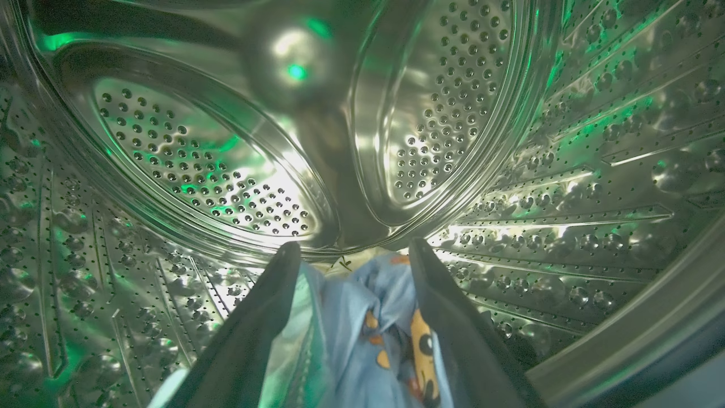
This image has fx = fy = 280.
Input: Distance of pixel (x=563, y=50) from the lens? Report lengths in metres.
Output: ~0.26 m
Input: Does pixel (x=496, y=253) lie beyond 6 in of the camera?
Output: Yes
